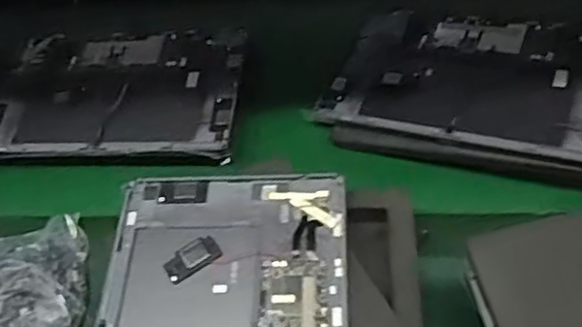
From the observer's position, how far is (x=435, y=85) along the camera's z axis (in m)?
0.58

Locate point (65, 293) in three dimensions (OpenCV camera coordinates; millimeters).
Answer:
(-176, 102, 502)

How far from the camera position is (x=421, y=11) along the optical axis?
64.6cm

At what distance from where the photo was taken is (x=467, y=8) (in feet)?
2.07

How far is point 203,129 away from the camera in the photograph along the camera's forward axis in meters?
0.58

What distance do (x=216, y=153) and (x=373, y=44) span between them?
7.90 inches

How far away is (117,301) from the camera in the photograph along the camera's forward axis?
1.440 feet

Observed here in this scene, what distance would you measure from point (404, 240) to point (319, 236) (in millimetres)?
67

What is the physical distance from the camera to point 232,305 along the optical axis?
43.0 centimetres

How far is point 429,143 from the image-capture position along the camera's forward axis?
0.55 m

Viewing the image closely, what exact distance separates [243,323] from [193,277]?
0.05 m

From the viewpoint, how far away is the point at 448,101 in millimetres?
571

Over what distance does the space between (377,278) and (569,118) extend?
21.8 centimetres

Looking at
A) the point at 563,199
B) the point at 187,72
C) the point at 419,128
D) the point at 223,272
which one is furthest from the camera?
the point at 187,72

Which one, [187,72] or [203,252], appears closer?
[203,252]

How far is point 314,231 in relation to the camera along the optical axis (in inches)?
17.93

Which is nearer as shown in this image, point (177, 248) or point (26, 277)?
point (177, 248)

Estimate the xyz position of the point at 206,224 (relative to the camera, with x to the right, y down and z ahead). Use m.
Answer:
(-0.062, 0.045, 0.467)

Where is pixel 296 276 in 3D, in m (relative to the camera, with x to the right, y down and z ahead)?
(0.004, 0.077, 0.437)

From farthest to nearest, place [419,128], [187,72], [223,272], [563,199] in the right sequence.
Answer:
[187,72], [419,128], [563,199], [223,272]

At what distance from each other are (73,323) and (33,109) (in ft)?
0.76

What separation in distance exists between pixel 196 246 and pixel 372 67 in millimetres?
265

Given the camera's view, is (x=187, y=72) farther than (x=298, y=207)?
Yes
